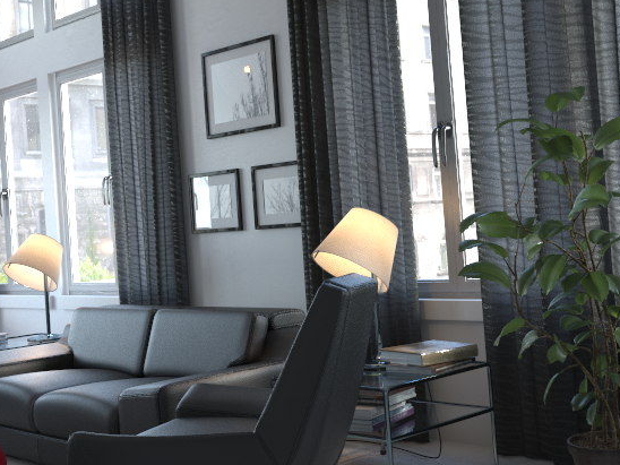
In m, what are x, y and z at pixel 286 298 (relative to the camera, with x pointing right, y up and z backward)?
(-0.12, -0.33, -5.05)

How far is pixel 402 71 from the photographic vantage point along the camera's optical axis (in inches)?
176

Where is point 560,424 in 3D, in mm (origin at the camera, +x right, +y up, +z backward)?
(936, -717, -3779)

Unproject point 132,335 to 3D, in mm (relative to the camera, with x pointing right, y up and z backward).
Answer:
(-839, -486, -4790)

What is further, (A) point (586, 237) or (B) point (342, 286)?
(A) point (586, 237)

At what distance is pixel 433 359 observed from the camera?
11.9 ft

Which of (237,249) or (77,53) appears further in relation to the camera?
(77,53)

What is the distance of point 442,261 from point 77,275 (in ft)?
10.1

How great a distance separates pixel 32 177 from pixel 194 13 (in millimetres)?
2171

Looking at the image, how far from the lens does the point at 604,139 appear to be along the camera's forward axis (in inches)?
124

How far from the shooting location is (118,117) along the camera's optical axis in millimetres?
5867

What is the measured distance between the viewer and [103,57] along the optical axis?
6.19 meters

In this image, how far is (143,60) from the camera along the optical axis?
568 centimetres

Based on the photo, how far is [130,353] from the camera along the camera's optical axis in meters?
4.76

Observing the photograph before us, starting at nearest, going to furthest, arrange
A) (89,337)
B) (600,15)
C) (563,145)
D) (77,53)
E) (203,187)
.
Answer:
(563,145) < (600,15) < (89,337) < (203,187) < (77,53)

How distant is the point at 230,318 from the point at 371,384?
3.24ft

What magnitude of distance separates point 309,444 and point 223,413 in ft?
2.15

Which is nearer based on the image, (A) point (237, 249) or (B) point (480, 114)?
(B) point (480, 114)

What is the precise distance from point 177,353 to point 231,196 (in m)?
1.09

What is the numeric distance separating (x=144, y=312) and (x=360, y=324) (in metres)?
2.08

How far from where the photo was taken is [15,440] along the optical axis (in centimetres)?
446

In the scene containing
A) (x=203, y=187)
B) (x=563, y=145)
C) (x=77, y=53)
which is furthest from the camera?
(x=77, y=53)

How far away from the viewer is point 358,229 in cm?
379
